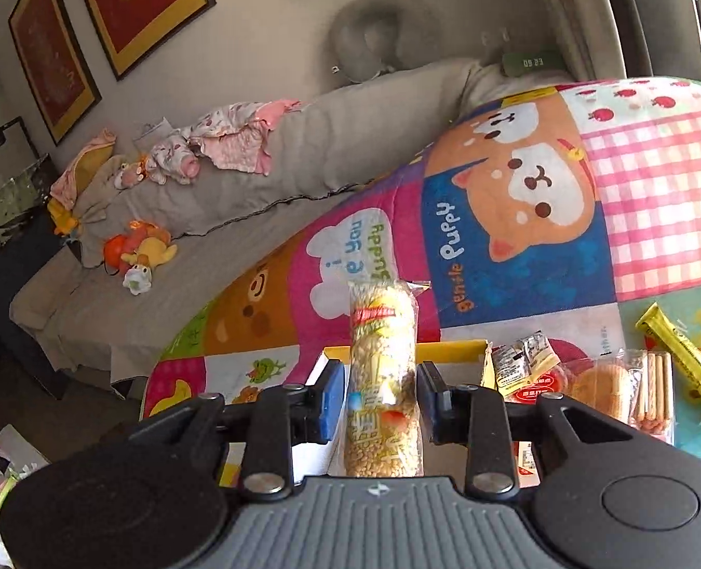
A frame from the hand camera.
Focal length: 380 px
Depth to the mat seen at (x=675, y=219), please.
That's 29.3 centimeters.
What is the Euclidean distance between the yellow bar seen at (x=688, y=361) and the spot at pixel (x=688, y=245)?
Close to 13.2 centimeters.
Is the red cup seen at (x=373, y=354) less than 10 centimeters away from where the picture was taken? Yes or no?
I can't spot any red cup.
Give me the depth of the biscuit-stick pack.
It's roughly 24.4 centimeters from the lens.
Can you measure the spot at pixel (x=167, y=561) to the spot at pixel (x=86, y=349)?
The distance is about 156.7 centimeters.
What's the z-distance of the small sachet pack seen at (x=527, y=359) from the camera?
Looks like 32.7 centimeters.
